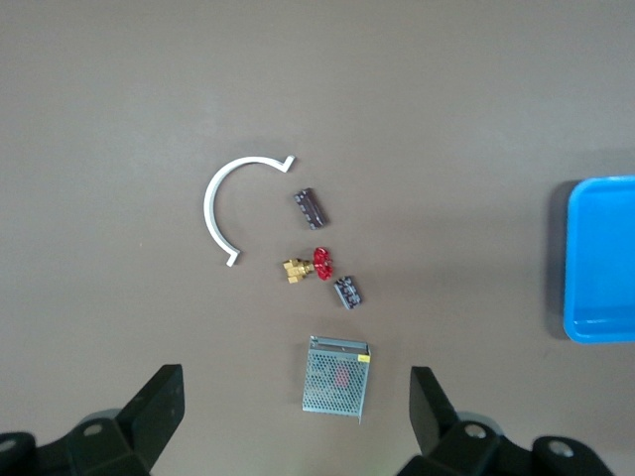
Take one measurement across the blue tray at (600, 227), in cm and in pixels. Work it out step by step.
Physical span: about 26.1 cm
Edge pixels: (599, 178), (599, 342)
Apparent span = 342 - 178 = 164 px
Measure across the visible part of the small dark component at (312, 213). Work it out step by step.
Physical span: about 6.3 cm
Edge pixels: (301, 191), (320, 227)
Apparent span = sqrt((320 - 301)^2 + (227 - 191)^2) = 41 px
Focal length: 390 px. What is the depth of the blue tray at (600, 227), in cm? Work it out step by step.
Distance from the camera = focal length * physical span / apparent span = 390 * 26.1 / 164 = 62.1 cm
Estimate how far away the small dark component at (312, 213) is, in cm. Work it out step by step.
Distance from the camera = focal length * physical span / apparent span = 390 * 6.3 / 41 = 59.9 cm
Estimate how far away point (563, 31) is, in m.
0.570
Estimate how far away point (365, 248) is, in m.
0.627
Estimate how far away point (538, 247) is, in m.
0.621
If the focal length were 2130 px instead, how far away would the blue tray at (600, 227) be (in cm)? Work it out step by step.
Distance from the camera = focal length * physical span / apparent span = 2130 * 26.1 / 164 = 339.0 cm
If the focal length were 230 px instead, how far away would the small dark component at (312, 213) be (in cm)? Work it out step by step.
Distance from the camera = focal length * physical span / apparent span = 230 * 6.3 / 41 = 35.3 cm
